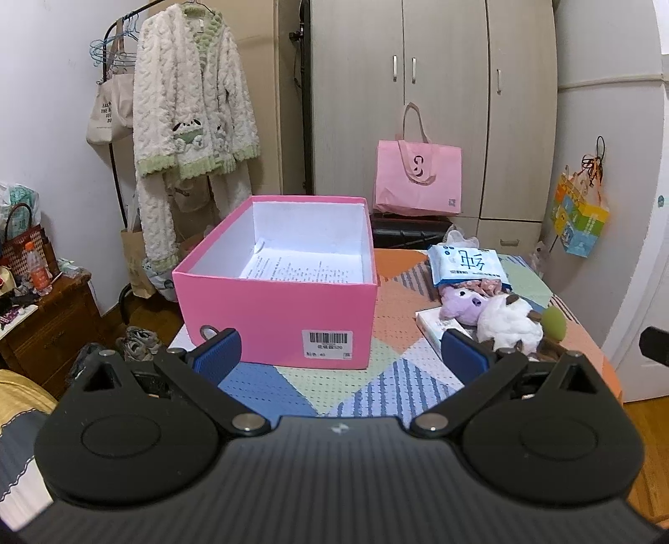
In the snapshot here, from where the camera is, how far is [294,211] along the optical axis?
0.539 m

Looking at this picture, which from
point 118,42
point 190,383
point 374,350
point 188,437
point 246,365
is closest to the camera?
point 188,437

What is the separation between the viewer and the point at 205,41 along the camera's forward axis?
846 mm

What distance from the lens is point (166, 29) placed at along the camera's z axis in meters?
0.671

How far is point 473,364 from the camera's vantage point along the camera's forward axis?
0.107 metres

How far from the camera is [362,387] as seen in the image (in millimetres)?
299

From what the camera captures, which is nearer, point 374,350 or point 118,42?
point 374,350

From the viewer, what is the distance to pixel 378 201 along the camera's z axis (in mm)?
1086

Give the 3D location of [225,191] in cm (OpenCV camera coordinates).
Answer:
(-48.1, -28.7, 126.2)

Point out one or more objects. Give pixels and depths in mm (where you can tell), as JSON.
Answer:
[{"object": "fleece robe", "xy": [192, 117], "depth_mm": 867}, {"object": "wooden nightstand", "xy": [42, 318]}, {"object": "open pink box", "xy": [276, 309], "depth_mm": 288}, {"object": "wipes pack", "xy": [466, 265], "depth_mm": 425}, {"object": "patchwork table", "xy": [401, 368], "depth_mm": 323}, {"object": "purple plush", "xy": [460, 301], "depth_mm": 375}]

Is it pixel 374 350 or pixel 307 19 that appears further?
pixel 307 19

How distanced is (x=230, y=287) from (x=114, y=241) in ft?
4.590

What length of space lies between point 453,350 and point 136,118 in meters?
0.990

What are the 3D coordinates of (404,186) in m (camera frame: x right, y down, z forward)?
(0.235, -0.257, 1.075)

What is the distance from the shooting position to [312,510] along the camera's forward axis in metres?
0.036

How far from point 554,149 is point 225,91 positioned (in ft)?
4.610

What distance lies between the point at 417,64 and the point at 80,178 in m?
1.495

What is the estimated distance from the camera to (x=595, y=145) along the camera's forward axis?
782mm
